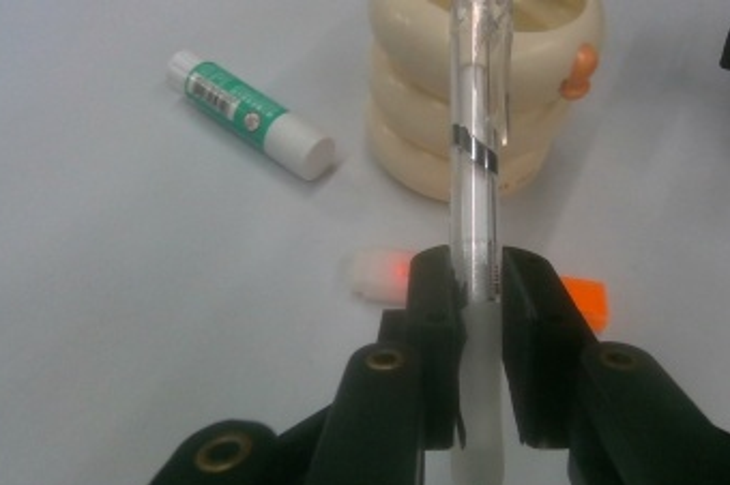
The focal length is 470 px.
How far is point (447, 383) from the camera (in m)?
0.078
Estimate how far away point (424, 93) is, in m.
0.196
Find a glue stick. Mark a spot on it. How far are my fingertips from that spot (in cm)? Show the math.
Where the fingertips would meet: pixel (471, 288), depth ≈ 11.4 cm
Glue stick: pixel (282, 134), depth ≈ 22.9 cm
Forward = object depth - fingertip depth = 22.9 - 11.4 = 11.5 cm
Right of the fingertips ≈ -8.3 cm
Down from the fingertips ≈ -6.8 cm
Distance = sqrt(forward^2 + right^2 + down^2) = sqrt(11.5^2 + (-8.3)^2 + (-6.8)^2) = 15.7 cm
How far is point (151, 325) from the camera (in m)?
0.195
